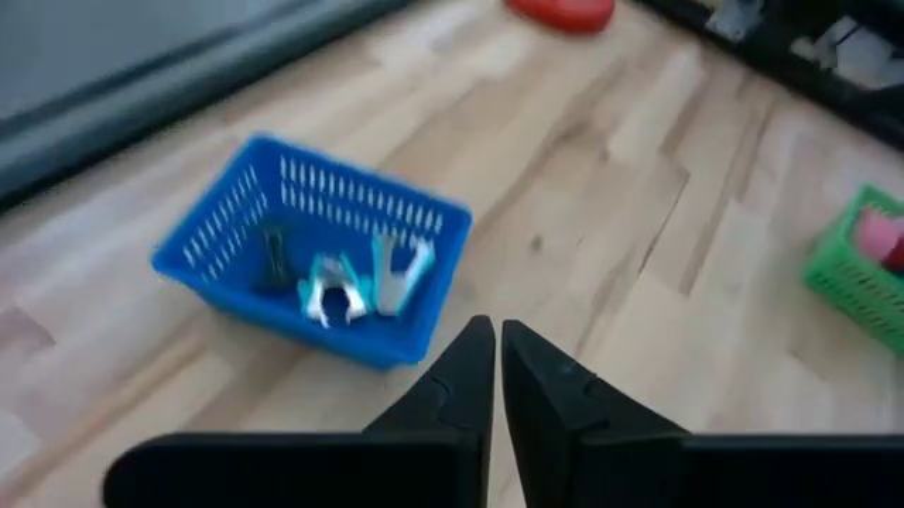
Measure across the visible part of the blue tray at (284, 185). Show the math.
True size ≈ 15.9 cm
Edge pixels: (196, 204), (445, 296)
Size in the image = √((445 − 196)² + (296 − 204)²) = 265 px
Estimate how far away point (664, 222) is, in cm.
43.5
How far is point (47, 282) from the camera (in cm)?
30.0
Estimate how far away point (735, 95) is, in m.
0.596
